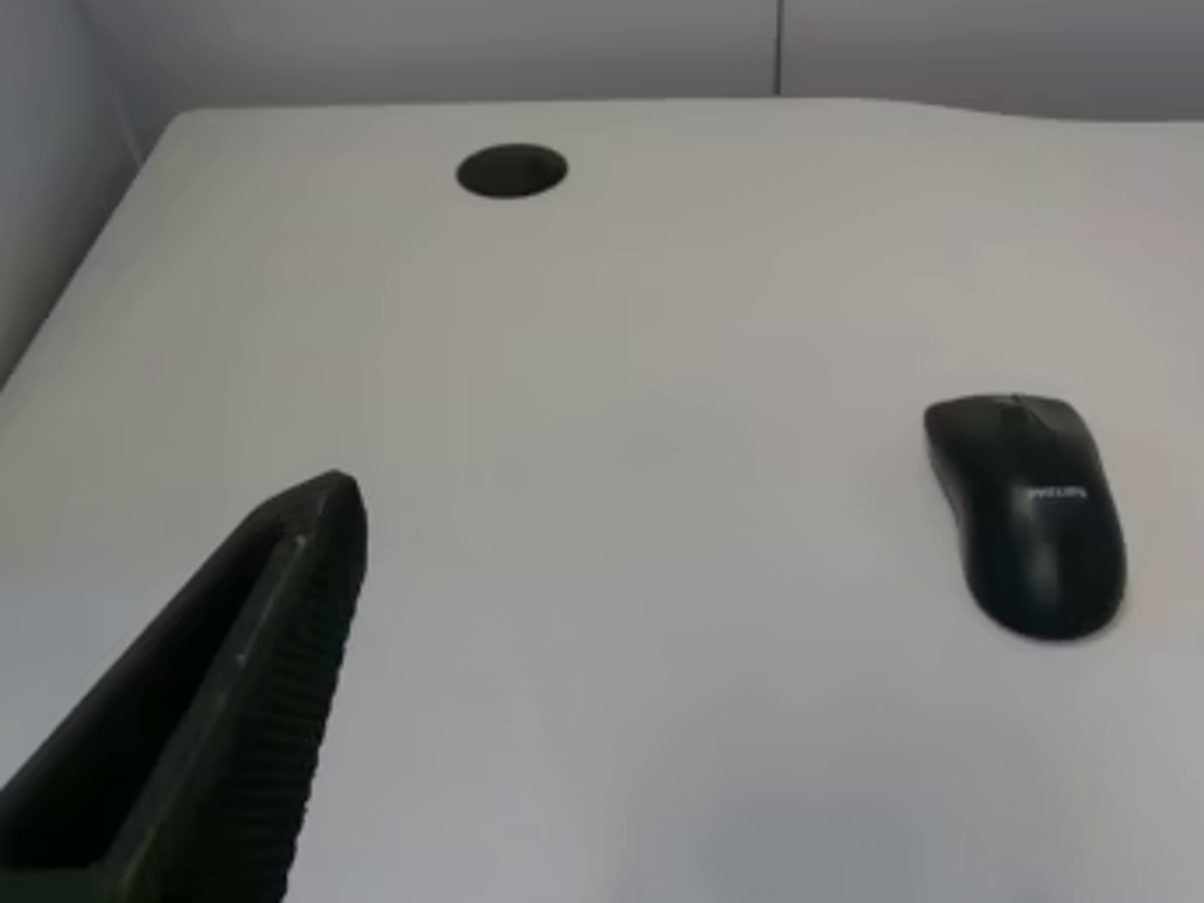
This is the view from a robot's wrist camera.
Question: Do you know how wide the glossy black oval mouse is (inches)? Just the number.
Answer: 2.0

Question: If I'm looking through this camera, how far away is the glossy black oval mouse (inches)? Just the number.
Answer: 15.0

